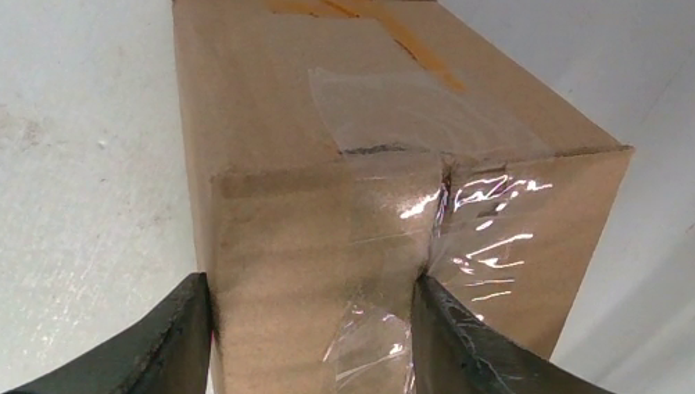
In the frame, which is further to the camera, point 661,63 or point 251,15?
point 661,63

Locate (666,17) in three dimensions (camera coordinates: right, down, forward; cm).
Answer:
(15.1, -8.5, 29.0)

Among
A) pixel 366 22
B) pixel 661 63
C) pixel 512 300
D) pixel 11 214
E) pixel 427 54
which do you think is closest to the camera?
pixel 512 300

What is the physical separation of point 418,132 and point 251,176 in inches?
1.62

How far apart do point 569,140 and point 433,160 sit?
3.6 centimetres

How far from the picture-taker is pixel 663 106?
0.325 metres

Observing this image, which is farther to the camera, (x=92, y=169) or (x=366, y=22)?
(x=92, y=169)

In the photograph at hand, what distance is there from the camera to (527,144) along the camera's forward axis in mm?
134

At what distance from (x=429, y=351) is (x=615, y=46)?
0.229m

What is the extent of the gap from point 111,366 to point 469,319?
6.1 cm

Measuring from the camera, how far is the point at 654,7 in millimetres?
283

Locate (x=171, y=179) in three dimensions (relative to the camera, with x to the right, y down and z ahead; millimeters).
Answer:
(-72, -7, 239)

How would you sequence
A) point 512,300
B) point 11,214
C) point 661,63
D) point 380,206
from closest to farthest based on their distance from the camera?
point 380,206 → point 512,300 → point 11,214 → point 661,63

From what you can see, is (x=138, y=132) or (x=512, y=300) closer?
(x=512, y=300)

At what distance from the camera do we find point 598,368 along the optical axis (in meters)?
0.474

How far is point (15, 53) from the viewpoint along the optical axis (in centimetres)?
19.1

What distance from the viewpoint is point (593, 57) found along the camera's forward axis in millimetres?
287

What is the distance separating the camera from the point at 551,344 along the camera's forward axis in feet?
0.555

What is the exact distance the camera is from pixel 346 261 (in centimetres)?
12.8

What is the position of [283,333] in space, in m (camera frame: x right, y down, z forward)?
(-0.014, 0.031, 0.132)

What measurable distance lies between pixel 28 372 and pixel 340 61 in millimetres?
214

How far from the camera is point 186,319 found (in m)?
0.110

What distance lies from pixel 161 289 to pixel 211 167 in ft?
0.563
